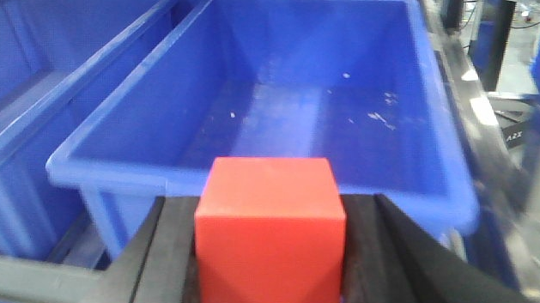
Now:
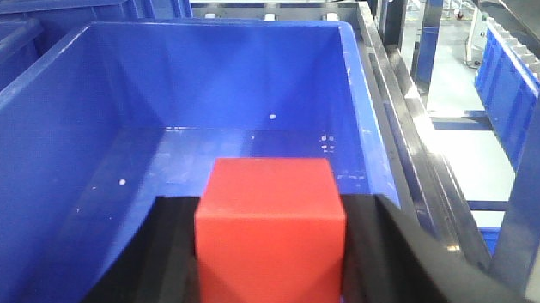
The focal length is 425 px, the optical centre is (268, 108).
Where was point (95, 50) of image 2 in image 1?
[215, 16]
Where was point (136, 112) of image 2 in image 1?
[238, 68]
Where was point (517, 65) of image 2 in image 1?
out of view
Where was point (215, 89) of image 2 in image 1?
[302, 51]
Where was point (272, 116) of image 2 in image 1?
[346, 75]
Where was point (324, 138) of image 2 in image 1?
[388, 95]
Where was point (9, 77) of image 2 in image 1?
[157, 33]
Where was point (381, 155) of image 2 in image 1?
[435, 80]
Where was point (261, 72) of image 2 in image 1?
[340, 38]
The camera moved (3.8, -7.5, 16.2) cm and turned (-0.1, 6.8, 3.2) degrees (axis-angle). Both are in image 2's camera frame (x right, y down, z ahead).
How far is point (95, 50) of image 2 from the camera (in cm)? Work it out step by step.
In image 1: (215, 16)
Lens distortion: small
Corrected for the turn = (215, 16) rotated by (0.1, -6.8, -3.2) degrees = (157, 18)
Parallax in x = 157 - 95 = 62 px
Pixels from centre = 157 - 268 = -111 px
Depth = (focal length × move right - pixels from centre × move ahead) / parallax = (425 × 3.8 - (-111) × 16.2) / 62 = (1615 - (-1798.2)) / 62 = 3413.2 / 62 = 55.1 cm
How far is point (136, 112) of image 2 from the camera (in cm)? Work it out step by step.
In image 1: (238, 68)
Lens distortion: small
Corrected for the turn = (238, 68) rotated by (0.1, -6.8, -3.2) degrees = (184, 70)
Parallax in x = 184 - 136 = 48 px
Pixels from centre = 184 - 268 = -84 px
Depth = (focal length × move right - pixels from centre × move ahead) / parallax = (425 × 3.8 - (-84) × 16.2) / 48 = (1615 - (-1360.8)) / 48 = 2975.8 / 48 = 62.0 cm
